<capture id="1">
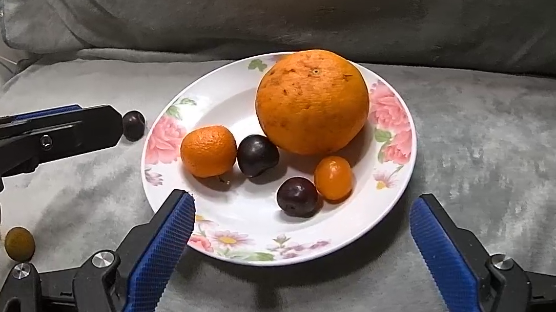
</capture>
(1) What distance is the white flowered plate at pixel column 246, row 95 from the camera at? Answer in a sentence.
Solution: The white flowered plate at pixel column 246, row 95 sits 254 mm from the camera.
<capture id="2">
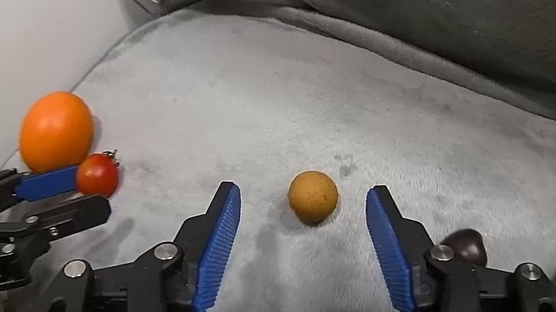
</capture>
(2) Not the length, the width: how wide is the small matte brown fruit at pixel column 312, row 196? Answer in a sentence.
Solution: A grasp on the small matte brown fruit at pixel column 312, row 196 requires a jaw opening of about 24 mm.
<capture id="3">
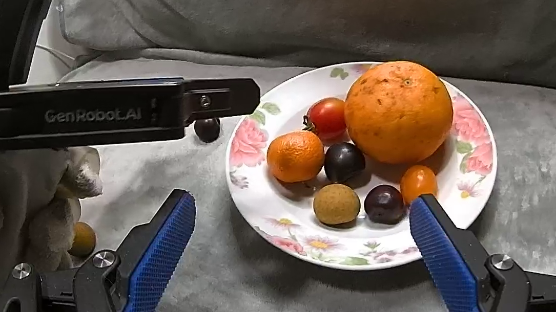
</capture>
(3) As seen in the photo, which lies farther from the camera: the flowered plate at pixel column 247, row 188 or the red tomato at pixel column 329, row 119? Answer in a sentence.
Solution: In this photo, of the flowered plate at pixel column 247, row 188 and the red tomato at pixel column 329, row 119, the more distant one is the red tomato.
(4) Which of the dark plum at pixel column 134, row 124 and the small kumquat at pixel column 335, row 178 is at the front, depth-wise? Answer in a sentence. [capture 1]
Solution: Of the small kumquat at pixel column 335, row 178 and the dark plum at pixel column 134, row 124, the one nearer the lens is the small kumquat.
